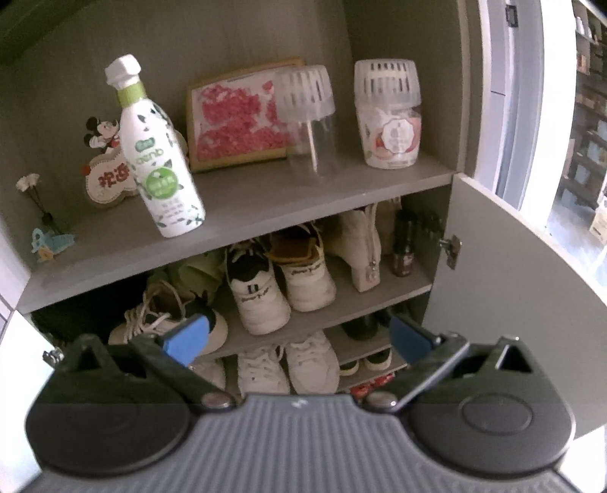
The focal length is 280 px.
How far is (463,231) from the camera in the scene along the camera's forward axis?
336mm

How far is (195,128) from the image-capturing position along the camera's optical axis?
400mm

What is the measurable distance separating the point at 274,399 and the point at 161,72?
557 mm

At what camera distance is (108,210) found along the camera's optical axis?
427 mm

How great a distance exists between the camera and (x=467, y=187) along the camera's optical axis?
0.295m

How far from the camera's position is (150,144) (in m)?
0.233

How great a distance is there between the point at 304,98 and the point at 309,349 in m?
0.425

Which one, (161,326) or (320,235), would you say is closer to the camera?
(161,326)

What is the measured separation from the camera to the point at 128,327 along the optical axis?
0.408 m

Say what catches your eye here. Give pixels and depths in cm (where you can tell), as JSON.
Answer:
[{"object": "laced sneaker", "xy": [167, 322]}, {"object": "clear jar", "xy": [309, 117]}, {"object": "white bottle", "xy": [155, 151], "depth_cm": 23.9}, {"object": "open shoe cabinet", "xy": [235, 197], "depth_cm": 35.0}]

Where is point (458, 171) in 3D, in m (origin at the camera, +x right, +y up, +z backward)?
(0.205, 0.109, -0.317)

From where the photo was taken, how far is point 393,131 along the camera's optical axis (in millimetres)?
297

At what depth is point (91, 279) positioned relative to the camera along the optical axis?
0.286 metres

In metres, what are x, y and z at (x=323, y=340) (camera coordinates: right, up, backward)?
(0.045, -0.169, -0.543)

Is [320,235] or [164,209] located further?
[320,235]

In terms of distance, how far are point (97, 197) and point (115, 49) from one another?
0.953 feet

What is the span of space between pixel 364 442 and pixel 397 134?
32.8 cm

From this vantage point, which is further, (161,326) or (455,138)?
(161,326)
